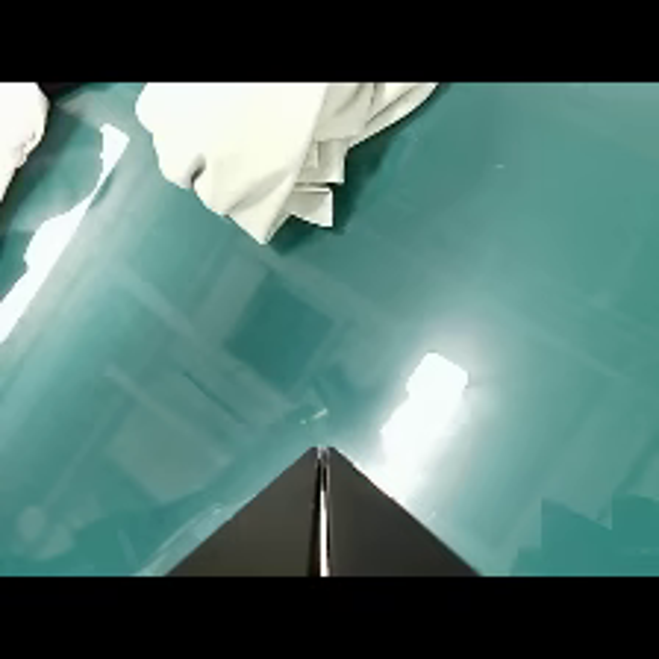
**Could you tell me how far apart pixel (354, 522) and pixel (398, 533) really are? Round it. Don't use digits.**
one centimetre

**Checking: how far is pixel (239, 536) from pixel (298, 548)? Round it. Don't use digits.**
one centimetre

**Need depth of pixel (407, 522) from the camera. Round it. Don't use digits.**
thirteen centimetres

**Less than 9.3 centimetres from the camera: is that where pixel (398, 533) is? (yes/no)**
no

